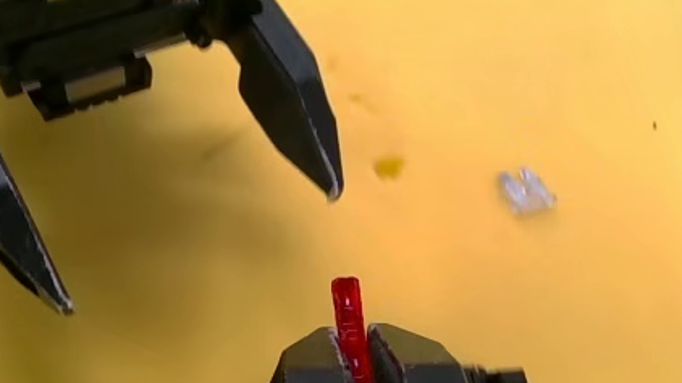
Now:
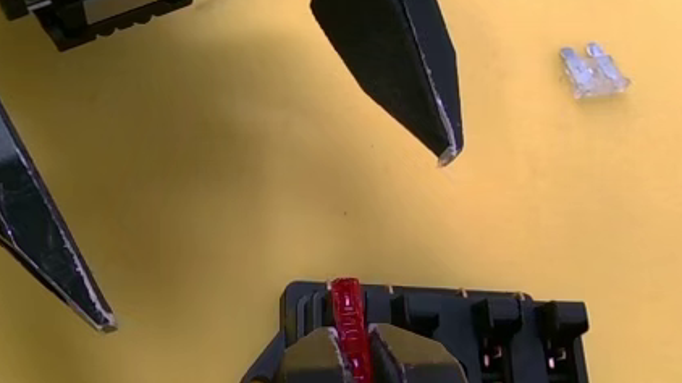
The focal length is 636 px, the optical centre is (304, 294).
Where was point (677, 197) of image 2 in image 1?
[604, 290]
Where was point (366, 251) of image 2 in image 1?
hidden
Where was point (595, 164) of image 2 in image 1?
[533, 266]
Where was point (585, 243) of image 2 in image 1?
[529, 331]
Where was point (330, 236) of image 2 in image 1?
hidden
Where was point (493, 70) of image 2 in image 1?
[444, 194]
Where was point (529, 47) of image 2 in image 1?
[472, 174]
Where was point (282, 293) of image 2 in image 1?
hidden
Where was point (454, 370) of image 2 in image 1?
on the gripper
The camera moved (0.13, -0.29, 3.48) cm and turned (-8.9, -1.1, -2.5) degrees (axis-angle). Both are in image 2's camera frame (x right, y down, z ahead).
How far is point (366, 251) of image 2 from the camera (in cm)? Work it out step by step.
In image 1: hidden, so can't triangulate
Depth ≈ 16.3 cm
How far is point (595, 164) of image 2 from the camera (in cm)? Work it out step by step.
In image 1: (533, 266)
Lens distortion: small
With the camera's turn undone = (533, 266) rotated by (8.9, 1.1, 2.5) degrees = (554, 176)
Disparity in x = 554 - 595 = -41 px
Pixels from centre = 554 - 304 = 250 px
Depth = (focal length * move right - pixels from centre * move ahead) / disparity = (636 * 0.13 - 250 * 3.48) / (-41) = (82.68 - 870) / (-41) = -787.32 / (-41) = 19.2 cm
